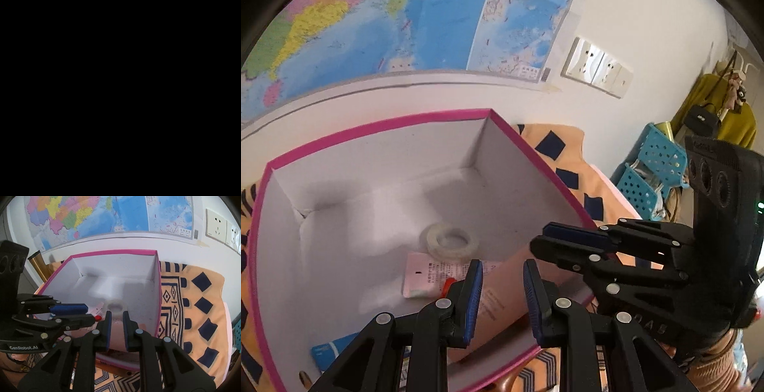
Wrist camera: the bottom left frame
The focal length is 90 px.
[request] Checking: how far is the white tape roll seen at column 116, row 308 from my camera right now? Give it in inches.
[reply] ~9.4 inches.
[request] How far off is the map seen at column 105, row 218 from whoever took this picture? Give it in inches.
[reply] ~8.8 inches.
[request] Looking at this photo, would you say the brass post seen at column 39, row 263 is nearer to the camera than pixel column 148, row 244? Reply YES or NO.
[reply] NO.
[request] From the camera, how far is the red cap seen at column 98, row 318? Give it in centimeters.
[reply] ~20.3 centimeters.
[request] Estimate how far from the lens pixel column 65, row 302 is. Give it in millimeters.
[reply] ~295 millimeters.
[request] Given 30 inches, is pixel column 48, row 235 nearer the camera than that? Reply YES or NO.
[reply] YES.
